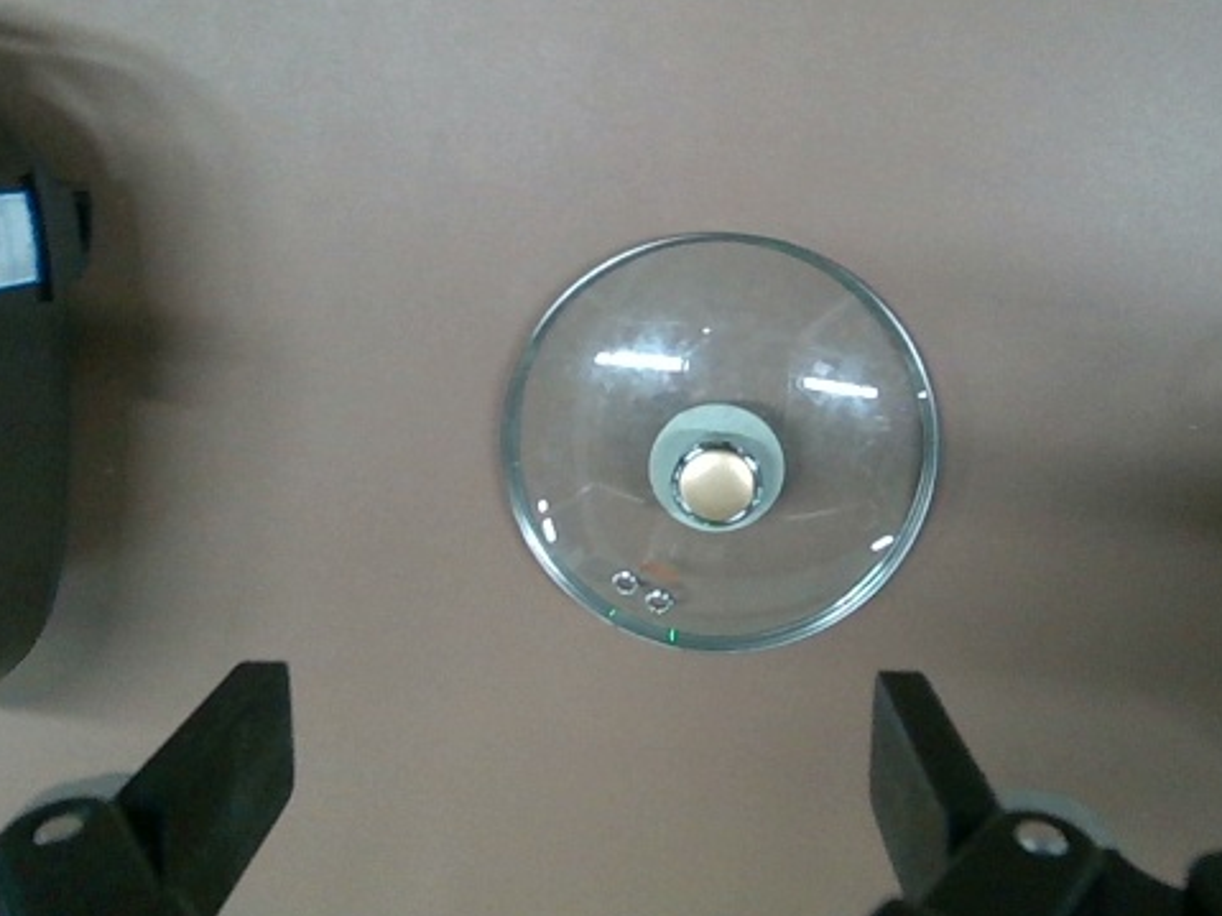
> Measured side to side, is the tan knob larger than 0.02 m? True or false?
true
